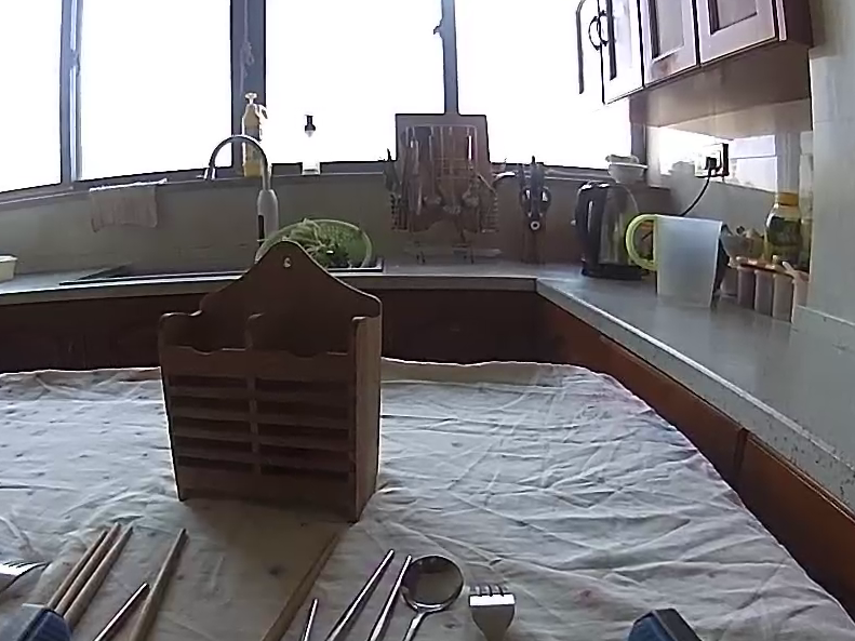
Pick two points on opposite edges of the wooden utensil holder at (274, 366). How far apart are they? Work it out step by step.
Real span ≈ 19.0 cm
Opposite edges: (265, 503), (273, 247)
Apparent span = sqrt((273 - 265)^2 + (503 - 247)^2) = 256 px
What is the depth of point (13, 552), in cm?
40.5
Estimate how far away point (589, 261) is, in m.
1.464
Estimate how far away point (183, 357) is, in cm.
45.9
